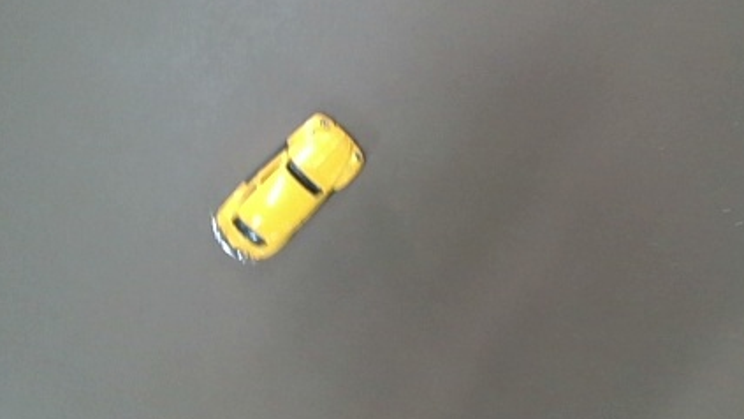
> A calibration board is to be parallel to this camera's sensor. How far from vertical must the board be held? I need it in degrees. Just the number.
76
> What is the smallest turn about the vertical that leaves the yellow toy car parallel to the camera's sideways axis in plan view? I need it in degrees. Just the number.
43
